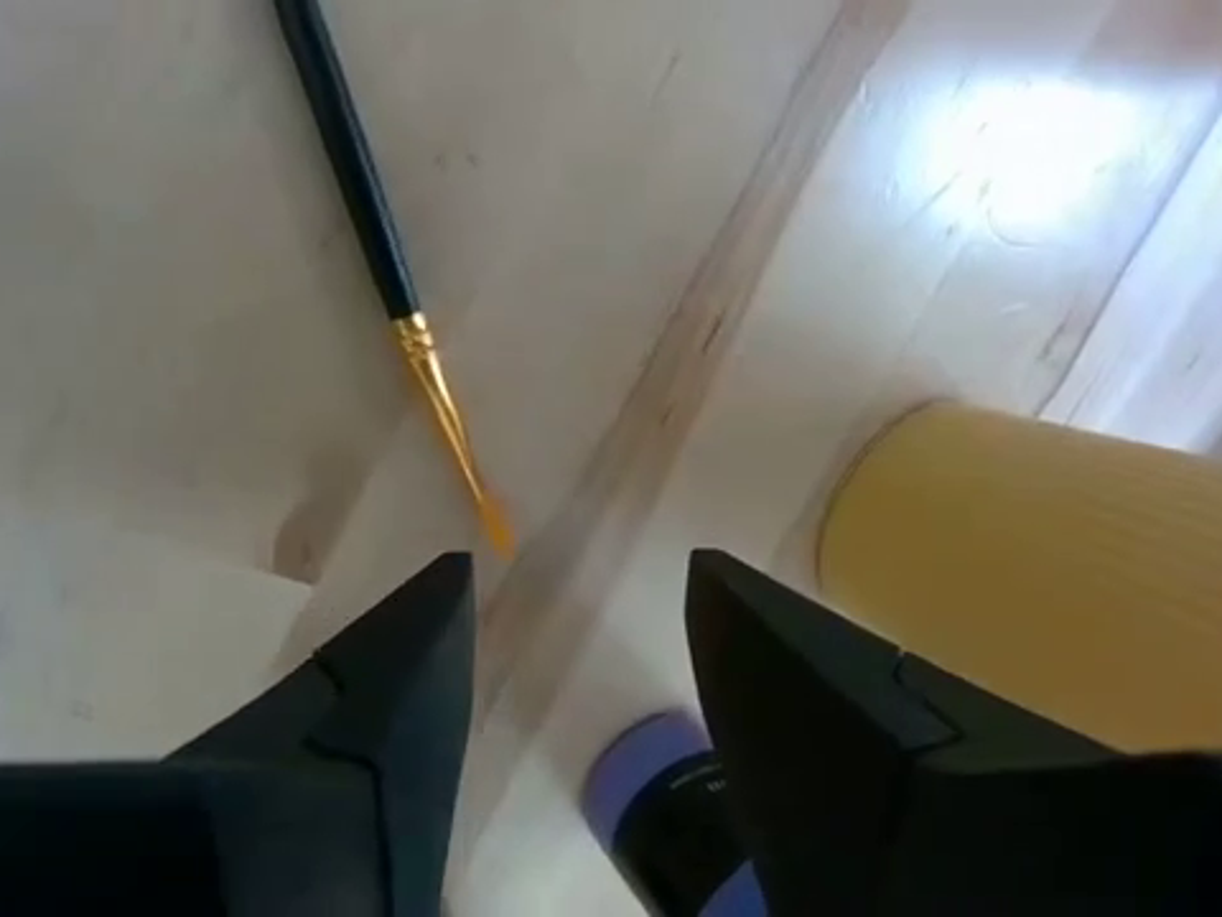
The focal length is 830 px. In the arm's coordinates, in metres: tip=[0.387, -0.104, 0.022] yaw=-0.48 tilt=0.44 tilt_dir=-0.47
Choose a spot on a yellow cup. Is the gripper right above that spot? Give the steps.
Yellow cup: pixel (1098, 574)
Going straight down, the gripper lands at: (500, 503)
Error right in the image ≈ 0.073 m
Error up in the image ≈ -0.004 m
Image right, in the arm's axes = (cos(yaw), sin(yaw)) = (cos(-0.48), sin(-0.48)) = (0.887, -0.462)
Image up, in the arm's axes = (-sin(yaw), cos(yaw)) = (0.462, 0.887)
Move = error right * image right + error up * image up = 0.073 * (0.887, -0.462) + (-0.004) * (0.462, 0.887) = (0.063, -0.037) m
Target = tip + move = (0.387, -0.104) + (0.063, -0.037) = (0.450, -0.141) m
Distance to move = sqrt(0.063^2 + (-0.037)^2) = 0.073 m
Lined up (within 0.02 m)? 0.073 >= 0.02, so no
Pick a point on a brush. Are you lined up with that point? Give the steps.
Brush: pixel (378, 266)
Going straight down, the gripper lands at: (500, 503)
Error right in the image ≈ -0.020 m
Error up in the image ≈ 0.040 m
Image right, in the arm's axes = (cos(yaw), sin(yaw)) = (cos(-0.48), sin(-0.48)) = (0.887, -0.462)
Image up, in the arm's axes = (-sin(yaw), cos(yaw)) = (0.462, 0.887)
Move = error right * image right + error up * image up = -0.020 * (0.887, -0.462) + 0.040 * (0.462, 0.887) = (0.001, 0.045) m
Target = tip + move = (0.387, -0.104) + (0.001, 0.045) = (0.388, -0.059) m
Distance to move = sqrt(0.001^2 + 0.045^2) = 0.045 m
Lined up (within 0.02 m)? 0.045 >= 0.02, so no
